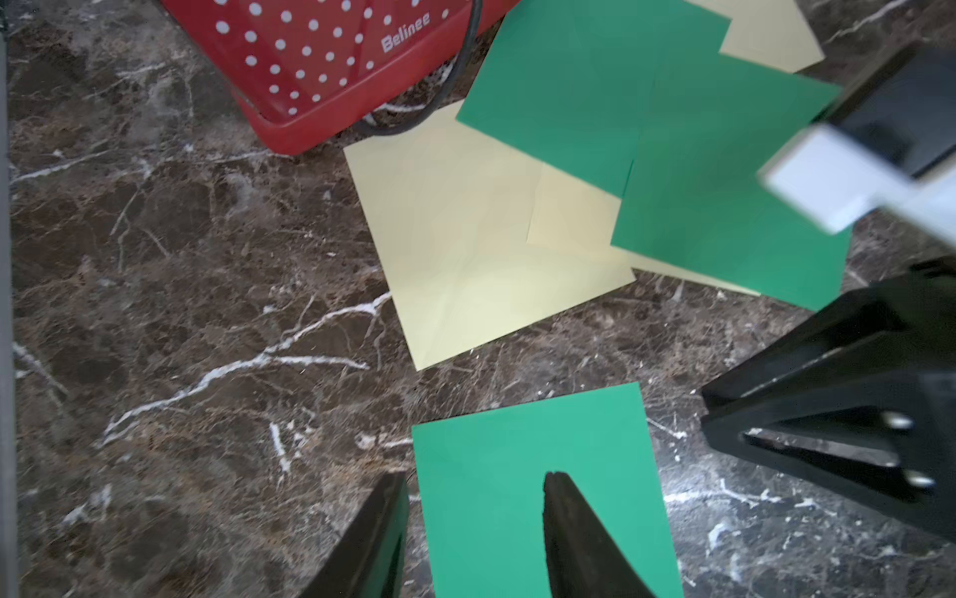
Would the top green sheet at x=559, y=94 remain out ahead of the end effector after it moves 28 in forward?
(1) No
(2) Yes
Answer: 1
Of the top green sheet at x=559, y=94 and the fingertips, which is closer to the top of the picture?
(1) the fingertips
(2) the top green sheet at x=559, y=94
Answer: 2
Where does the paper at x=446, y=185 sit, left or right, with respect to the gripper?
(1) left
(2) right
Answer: 1
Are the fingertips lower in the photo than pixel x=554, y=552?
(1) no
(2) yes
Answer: 1
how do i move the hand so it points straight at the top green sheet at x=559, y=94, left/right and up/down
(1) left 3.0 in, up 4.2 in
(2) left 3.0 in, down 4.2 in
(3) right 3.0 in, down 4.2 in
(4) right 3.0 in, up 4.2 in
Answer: 4
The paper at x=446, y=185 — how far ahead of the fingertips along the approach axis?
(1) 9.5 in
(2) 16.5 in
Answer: 1
